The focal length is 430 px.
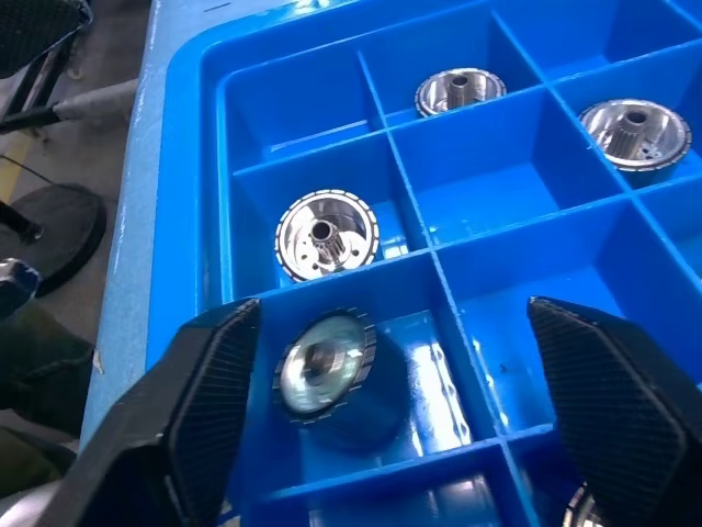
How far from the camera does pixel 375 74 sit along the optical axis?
0.18 m

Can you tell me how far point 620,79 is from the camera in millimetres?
147

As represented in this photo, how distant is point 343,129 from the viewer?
19.8cm

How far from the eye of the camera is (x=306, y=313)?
129mm

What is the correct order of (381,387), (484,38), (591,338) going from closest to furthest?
(591,338) < (381,387) < (484,38)

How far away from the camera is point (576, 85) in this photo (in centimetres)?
14.7

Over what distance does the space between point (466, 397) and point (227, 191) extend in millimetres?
96

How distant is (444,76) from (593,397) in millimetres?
137

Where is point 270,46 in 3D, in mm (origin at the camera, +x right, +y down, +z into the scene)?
(-28, -83, 166)

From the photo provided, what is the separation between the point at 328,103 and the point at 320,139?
0.054ft

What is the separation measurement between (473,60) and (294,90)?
76 mm

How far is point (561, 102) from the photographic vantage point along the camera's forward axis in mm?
139

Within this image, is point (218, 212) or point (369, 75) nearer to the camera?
point (218, 212)

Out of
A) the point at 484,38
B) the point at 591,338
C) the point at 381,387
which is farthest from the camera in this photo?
the point at 484,38

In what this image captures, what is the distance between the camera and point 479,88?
169 mm

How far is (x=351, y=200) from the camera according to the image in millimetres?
143

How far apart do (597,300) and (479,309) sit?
0.120 feet

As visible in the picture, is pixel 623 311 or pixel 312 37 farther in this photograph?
pixel 312 37

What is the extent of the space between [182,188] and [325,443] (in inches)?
3.44

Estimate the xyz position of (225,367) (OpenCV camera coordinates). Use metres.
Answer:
(-0.021, 0.019, 0.077)

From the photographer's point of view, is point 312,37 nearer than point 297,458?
No

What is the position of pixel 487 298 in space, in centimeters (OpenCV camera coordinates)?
(4.8, 1.2, 14.4)

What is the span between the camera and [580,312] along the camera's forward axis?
0.277 ft
